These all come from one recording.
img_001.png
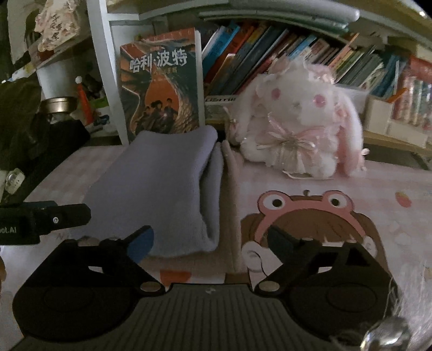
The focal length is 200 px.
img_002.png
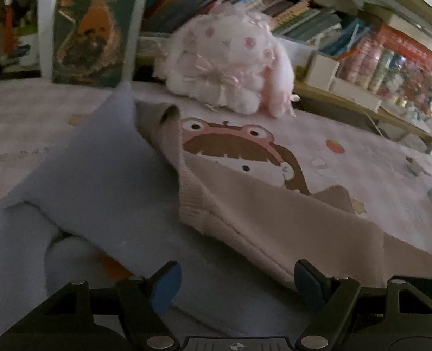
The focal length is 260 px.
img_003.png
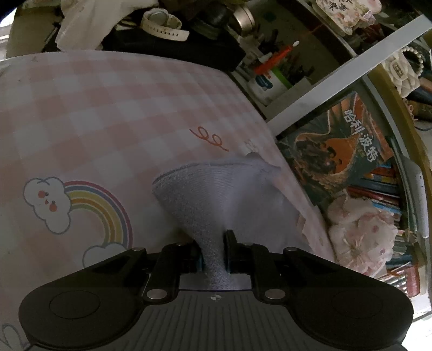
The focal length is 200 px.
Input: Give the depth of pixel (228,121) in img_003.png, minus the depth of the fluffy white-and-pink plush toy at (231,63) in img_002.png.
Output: -0.054 m
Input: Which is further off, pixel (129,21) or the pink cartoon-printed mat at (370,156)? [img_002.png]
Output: the pink cartoon-printed mat at (370,156)
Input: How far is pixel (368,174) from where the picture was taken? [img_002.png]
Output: 0.377 m
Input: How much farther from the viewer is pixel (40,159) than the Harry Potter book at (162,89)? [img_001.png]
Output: 0.062 m
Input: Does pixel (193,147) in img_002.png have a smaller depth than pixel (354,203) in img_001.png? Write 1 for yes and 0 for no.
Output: 0
